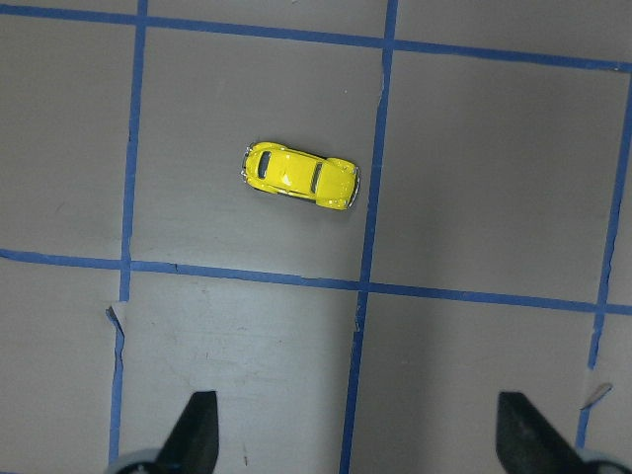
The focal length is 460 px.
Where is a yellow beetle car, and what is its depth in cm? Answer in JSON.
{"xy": [275, 168], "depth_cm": 42.7}
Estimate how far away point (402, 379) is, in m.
0.471
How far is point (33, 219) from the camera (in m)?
0.458
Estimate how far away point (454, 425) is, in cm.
47.5
